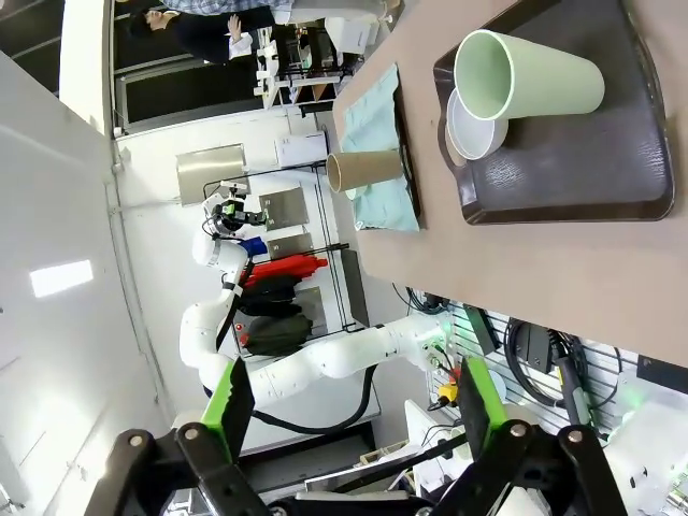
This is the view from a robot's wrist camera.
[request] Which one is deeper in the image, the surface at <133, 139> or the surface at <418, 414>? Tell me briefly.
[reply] I'd go with the surface at <133, 139>.
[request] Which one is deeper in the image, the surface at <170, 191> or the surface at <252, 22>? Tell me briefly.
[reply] I'd go with the surface at <170, 191>.
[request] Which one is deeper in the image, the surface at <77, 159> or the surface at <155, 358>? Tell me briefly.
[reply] I'd go with the surface at <155, 358>.
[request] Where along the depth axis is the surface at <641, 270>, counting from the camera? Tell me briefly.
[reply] That's 0.35 metres.
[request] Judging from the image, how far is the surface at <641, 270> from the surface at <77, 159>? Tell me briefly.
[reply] They're about 3.96 metres apart.
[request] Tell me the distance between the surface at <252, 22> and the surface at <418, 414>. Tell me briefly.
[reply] That's roughly 2.12 metres.
